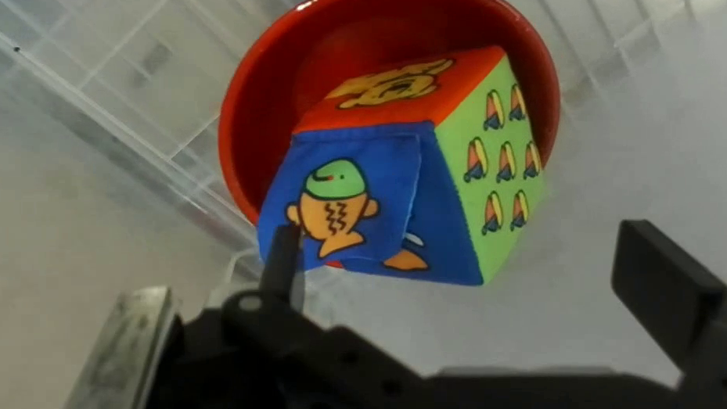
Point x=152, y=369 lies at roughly 95 mm from the camera.
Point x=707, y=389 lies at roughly 83 mm from the camera.
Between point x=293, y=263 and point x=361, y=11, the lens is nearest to point x=293, y=263.
